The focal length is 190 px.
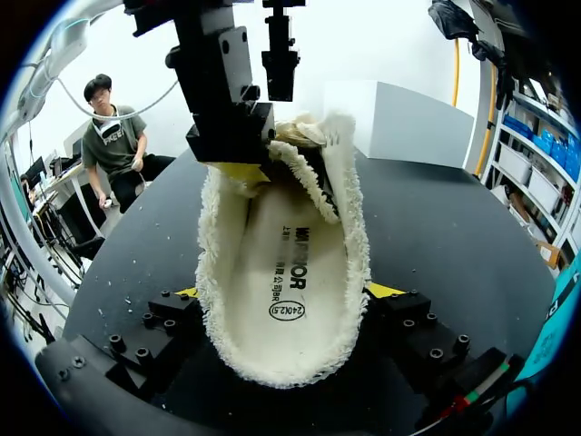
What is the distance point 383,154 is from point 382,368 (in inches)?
12.86

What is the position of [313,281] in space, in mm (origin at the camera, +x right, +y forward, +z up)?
(12, 100, -35)

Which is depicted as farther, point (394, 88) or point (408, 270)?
point (394, 88)

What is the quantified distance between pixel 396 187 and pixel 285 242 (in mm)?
189

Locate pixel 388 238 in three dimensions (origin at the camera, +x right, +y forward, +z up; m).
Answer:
(0.089, 0.158, -0.020)

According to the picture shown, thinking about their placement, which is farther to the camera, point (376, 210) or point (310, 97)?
point (310, 97)

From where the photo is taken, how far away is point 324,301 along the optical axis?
88 millimetres

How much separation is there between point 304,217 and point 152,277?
134 mm

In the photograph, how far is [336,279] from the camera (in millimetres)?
98

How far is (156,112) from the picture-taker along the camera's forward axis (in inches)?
44.43

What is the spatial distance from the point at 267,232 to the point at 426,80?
1686mm

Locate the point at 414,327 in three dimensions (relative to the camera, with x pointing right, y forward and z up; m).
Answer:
(0.048, 0.054, -0.043)

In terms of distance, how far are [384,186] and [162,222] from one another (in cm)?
27.4

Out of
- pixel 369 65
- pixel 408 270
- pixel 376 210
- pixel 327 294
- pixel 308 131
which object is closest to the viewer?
pixel 327 294

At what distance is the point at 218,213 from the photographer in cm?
9.0

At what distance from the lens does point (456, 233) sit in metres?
0.16

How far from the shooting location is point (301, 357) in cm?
6.1

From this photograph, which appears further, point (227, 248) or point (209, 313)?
point (227, 248)

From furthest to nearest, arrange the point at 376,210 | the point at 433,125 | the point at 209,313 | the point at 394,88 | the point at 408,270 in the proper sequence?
the point at 433,125 > the point at 394,88 > the point at 376,210 > the point at 408,270 > the point at 209,313

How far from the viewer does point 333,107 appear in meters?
0.47

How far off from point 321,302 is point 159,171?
4.377 ft

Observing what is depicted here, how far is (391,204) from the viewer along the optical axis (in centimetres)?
19.9

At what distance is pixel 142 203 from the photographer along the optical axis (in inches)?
8.24
